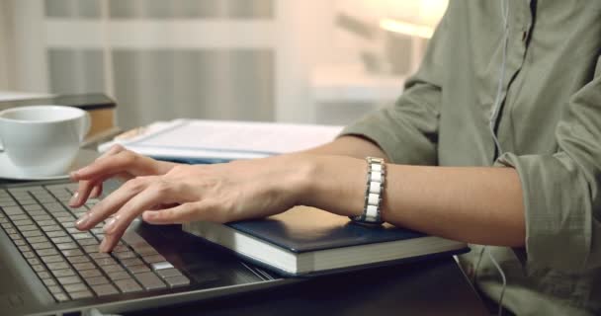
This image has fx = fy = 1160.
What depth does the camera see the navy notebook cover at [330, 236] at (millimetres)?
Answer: 845
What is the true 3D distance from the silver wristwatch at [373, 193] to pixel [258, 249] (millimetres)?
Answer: 113
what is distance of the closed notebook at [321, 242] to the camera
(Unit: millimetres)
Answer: 828
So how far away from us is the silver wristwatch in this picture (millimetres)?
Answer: 906
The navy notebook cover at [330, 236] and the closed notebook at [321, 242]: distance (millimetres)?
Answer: 19
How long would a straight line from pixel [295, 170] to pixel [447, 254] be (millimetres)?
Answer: 136
